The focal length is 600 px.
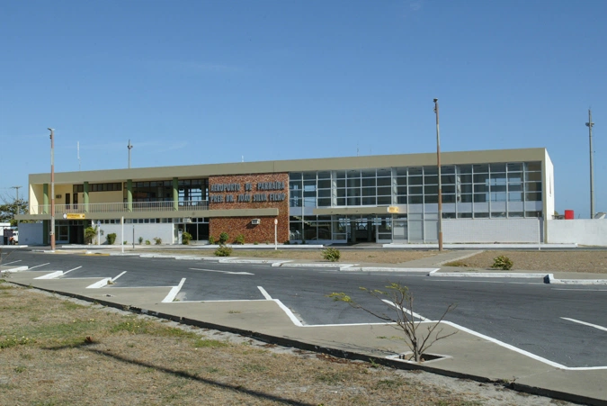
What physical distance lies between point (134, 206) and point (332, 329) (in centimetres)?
5756

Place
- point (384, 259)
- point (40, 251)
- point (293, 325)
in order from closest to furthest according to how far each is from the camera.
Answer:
point (293, 325) → point (384, 259) → point (40, 251)

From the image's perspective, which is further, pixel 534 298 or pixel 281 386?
pixel 534 298

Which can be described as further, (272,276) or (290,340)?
(272,276)

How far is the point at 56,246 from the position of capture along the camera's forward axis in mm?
62031

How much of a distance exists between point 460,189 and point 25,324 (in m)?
44.0

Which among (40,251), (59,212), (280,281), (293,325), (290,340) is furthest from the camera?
(59,212)

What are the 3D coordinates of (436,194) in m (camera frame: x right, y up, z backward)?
(11.38, 0.69, -51.31)

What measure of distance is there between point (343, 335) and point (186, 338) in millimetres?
2548

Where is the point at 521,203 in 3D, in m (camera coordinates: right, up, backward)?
(17.77, 0.00, -49.00)

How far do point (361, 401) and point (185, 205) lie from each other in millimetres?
56540

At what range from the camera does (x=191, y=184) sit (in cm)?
6278

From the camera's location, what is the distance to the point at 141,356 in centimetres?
826

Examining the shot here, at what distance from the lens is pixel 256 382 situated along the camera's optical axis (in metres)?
6.87

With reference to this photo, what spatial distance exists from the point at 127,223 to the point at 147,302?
5062cm

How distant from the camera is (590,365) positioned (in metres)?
7.65

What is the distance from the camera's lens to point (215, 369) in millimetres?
7441

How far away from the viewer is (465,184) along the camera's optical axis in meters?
50.8

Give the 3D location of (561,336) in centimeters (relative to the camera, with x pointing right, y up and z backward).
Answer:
(418, -216, -973)

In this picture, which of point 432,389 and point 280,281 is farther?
point 280,281

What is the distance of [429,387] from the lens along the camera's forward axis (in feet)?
21.6

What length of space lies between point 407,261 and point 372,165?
26.1 metres

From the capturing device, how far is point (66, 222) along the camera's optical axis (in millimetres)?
68062
